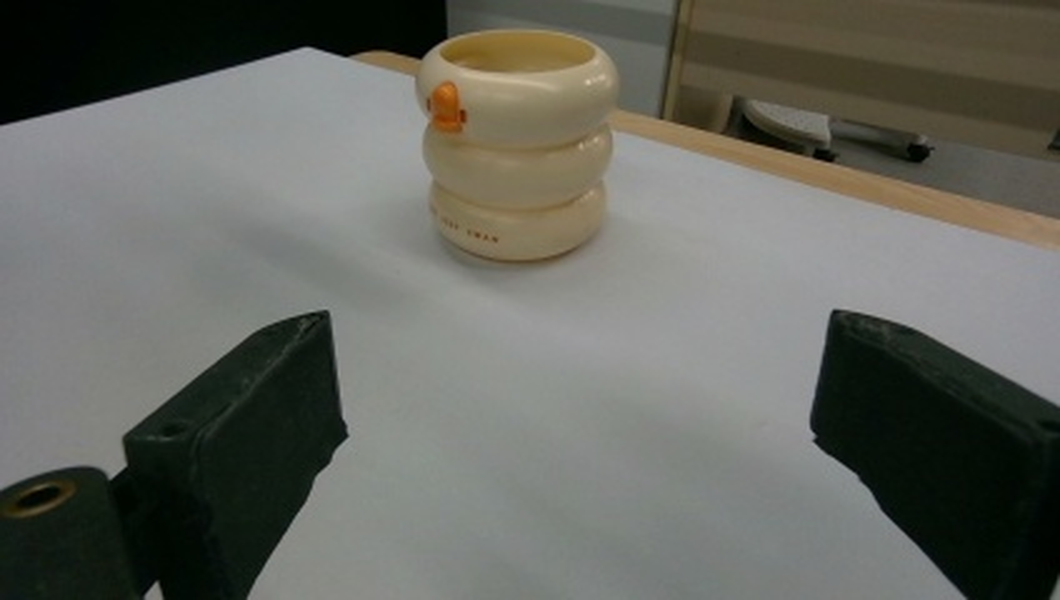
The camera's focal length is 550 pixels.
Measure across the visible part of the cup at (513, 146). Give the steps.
True size ≈ 9.6 cm
Opposite edges: (423, 146), (611, 146)
Apparent size = 611 - 423 = 188 px
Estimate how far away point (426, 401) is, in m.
0.23
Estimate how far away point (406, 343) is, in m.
0.25
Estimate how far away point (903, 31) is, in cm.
111.8
